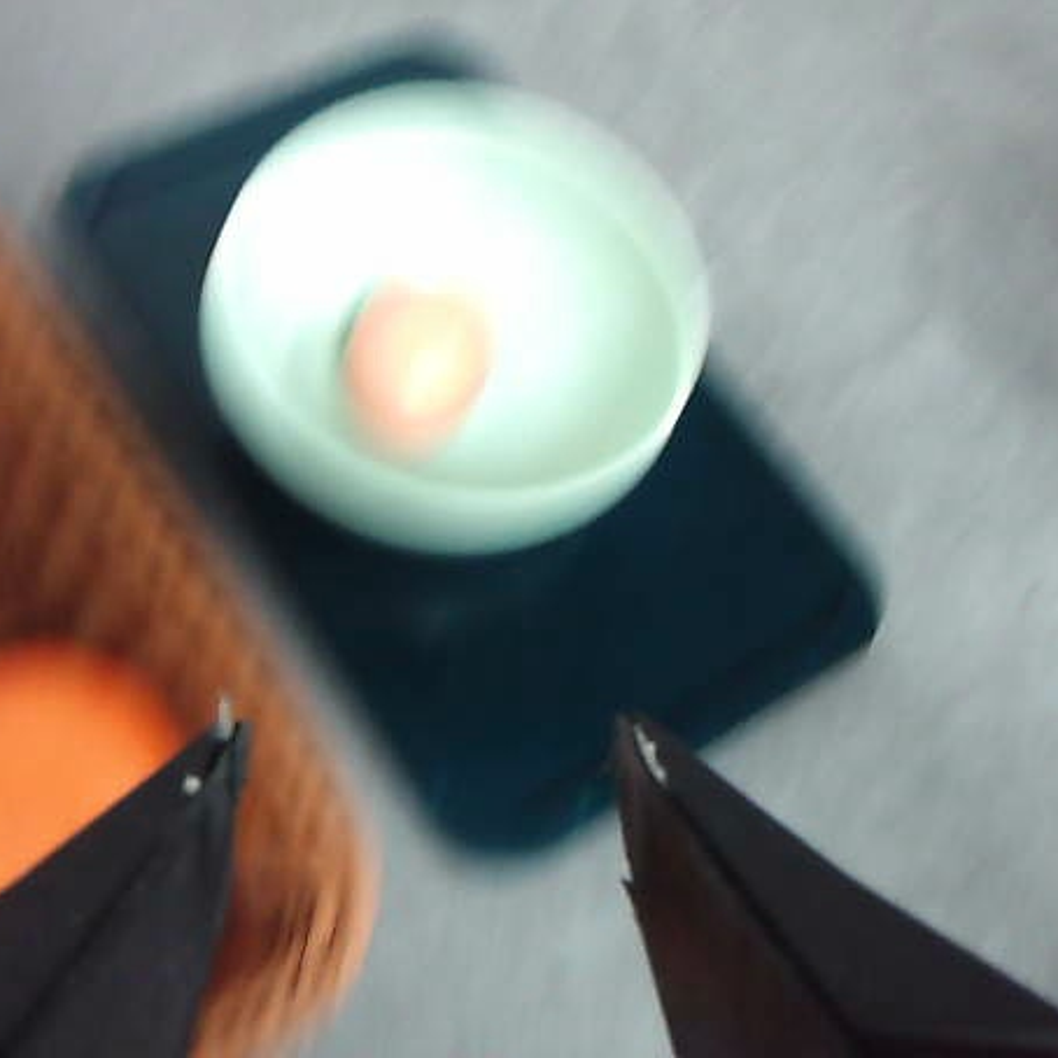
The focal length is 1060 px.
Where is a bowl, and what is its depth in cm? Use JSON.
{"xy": [474, 189], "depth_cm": 34.4}
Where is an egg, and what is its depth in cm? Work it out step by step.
Pixel: (418, 357)
Edges: (347, 351), (481, 389)
Size in pixels = sqrt((481 - 347)^2 + (389 - 351)^2) = 139 px
Actual size ≈ 4.5 cm
Depth = focal length * actual size / size in pixels = 1060 * 4.5 / 139 = 34.3 cm
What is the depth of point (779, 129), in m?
0.411
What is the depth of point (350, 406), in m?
0.328
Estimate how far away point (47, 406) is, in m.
0.269
